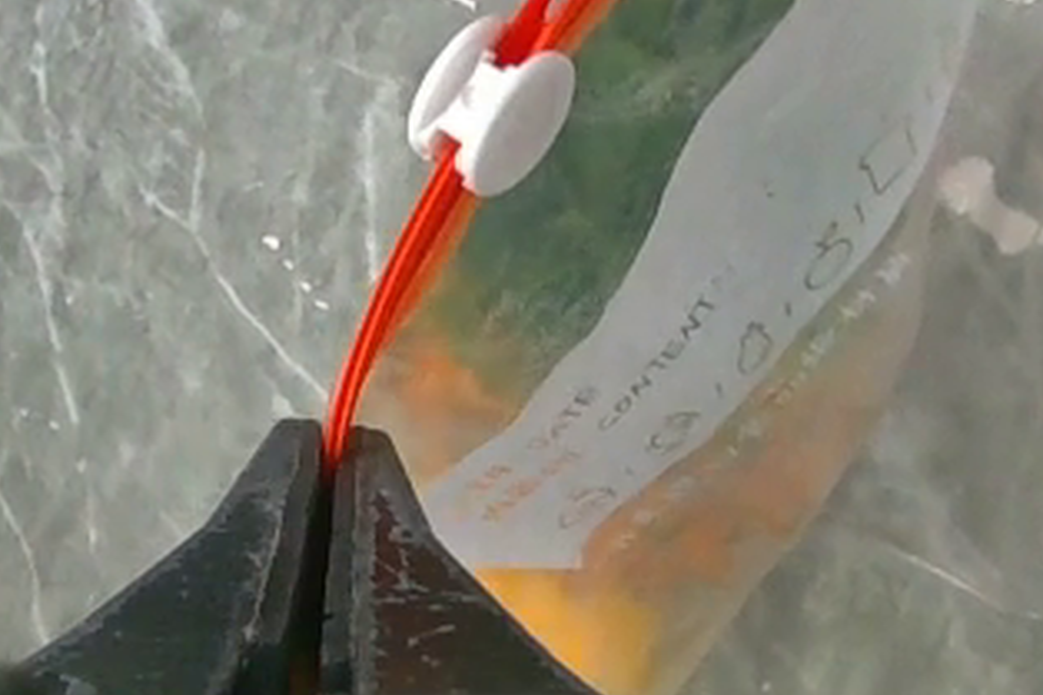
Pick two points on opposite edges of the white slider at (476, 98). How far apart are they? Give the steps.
True size ≈ 1.4 cm
Endpoints: (428, 70), (548, 141)
Size in pixels = √((548 − 428)² + (141 − 70)²) = 139 px
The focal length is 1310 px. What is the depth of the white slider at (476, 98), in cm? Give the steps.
Distance = focal length × true size ÷ size in pixels = 1310 × 1.4 ÷ 139 = 13.2 cm
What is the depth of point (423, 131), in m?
0.127
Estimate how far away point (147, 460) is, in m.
0.455
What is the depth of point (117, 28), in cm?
49.5
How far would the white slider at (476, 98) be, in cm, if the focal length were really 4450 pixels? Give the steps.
Distance = focal length × true size ÷ size in pixels = 4450 × 1.4 ÷ 139 = 44.8 cm
